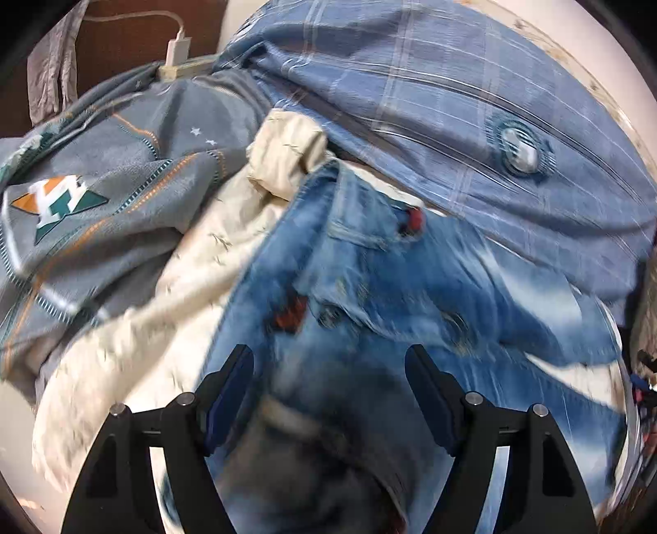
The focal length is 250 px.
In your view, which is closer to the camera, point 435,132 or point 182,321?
point 182,321

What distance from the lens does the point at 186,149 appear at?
199 millimetres

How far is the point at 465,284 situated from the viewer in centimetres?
19.8

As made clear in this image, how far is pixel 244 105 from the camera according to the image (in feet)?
0.908

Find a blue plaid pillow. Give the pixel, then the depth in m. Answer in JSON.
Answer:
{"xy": [472, 103], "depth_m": 0.273}

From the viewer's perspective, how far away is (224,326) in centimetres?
14.2

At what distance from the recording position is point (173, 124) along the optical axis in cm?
20.5

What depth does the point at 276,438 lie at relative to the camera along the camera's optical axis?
0.114 m

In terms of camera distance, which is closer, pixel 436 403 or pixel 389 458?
pixel 436 403

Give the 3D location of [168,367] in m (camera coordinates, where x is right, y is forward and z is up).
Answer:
(-0.112, 0.144, -0.060)

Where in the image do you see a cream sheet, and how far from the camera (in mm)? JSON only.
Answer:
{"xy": [173, 304], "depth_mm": 156}

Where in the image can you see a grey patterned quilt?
[103,185]

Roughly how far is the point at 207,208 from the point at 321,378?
173mm

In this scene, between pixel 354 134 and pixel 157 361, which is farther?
pixel 354 134

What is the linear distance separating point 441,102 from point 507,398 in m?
0.386

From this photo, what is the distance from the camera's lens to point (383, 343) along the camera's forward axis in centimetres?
16.2

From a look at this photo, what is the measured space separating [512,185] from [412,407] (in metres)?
0.384

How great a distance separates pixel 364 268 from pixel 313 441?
13.4 centimetres

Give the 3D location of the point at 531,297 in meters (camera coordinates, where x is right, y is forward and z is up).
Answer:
(0.294, 0.276, -0.022)

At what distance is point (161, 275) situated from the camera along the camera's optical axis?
17.2cm
